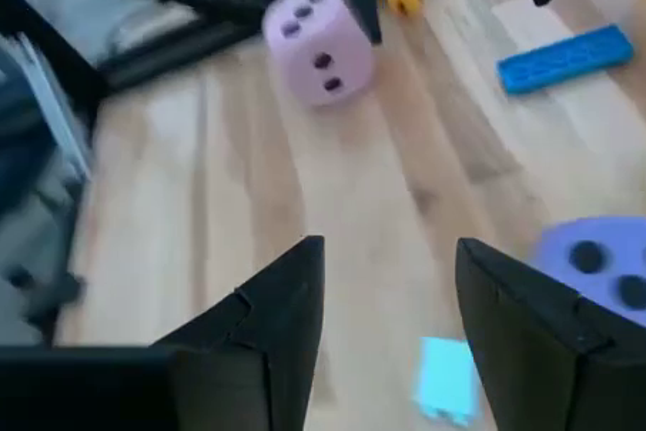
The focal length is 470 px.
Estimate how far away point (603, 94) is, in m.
0.352
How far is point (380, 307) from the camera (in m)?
0.316
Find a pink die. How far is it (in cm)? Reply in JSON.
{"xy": [321, 47], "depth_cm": 38.6}
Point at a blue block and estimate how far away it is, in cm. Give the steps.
Position in the image: (596, 50)
Opposite edges: (502, 80), (628, 40)
Size in pixels = sqrt((628 - 502)**2 + (80 - 40)**2) = 132 px
Physical size ~ 9.9 cm
Distance from the camera = focal length * physical size / size in pixels = 470 * 9.9 / 132 = 35.2 cm
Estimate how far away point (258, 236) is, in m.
0.382
